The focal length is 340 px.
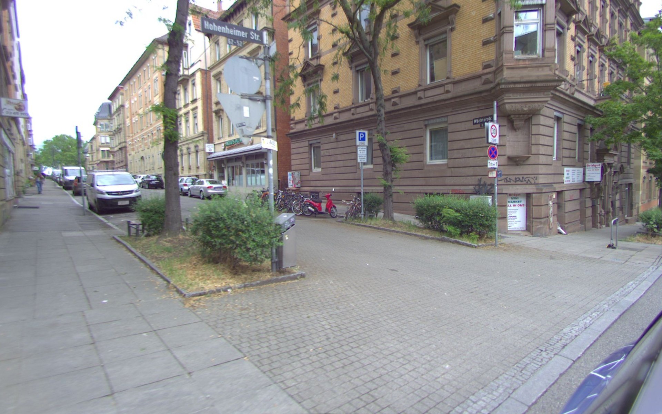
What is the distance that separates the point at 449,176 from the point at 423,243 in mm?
6317

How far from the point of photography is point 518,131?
13483mm

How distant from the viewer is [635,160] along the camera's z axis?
25.9 metres

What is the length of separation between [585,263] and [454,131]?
7.88 meters

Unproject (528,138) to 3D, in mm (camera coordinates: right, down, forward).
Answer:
(7898, -2420, 13414)

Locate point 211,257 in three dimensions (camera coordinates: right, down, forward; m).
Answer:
(-2.04, 0.93, 6.07)

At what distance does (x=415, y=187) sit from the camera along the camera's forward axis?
16392 millimetres

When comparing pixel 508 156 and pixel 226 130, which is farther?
pixel 226 130

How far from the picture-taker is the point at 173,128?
7.94 meters

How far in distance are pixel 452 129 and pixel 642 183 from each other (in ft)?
81.5

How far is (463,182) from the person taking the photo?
1465 centimetres

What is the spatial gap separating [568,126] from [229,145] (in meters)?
25.9

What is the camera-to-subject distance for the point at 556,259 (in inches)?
334

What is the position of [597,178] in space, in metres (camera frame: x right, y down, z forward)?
(13.50, -1.19, 17.09)

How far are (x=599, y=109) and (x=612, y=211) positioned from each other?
21.5ft

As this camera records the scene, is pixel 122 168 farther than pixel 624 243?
Yes

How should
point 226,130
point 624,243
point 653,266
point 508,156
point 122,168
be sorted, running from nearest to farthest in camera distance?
1. point 653,266
2. point 508,156
3. point 624,243
4. point 122,168
5. point 226,130

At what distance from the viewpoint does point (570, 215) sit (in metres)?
15.2

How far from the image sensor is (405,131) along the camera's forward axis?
1676 centimetres

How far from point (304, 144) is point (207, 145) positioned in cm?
1514

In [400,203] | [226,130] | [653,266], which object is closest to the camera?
[653,266]

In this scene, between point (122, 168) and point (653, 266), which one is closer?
point (653, 266)

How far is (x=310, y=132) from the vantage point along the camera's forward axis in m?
22.3
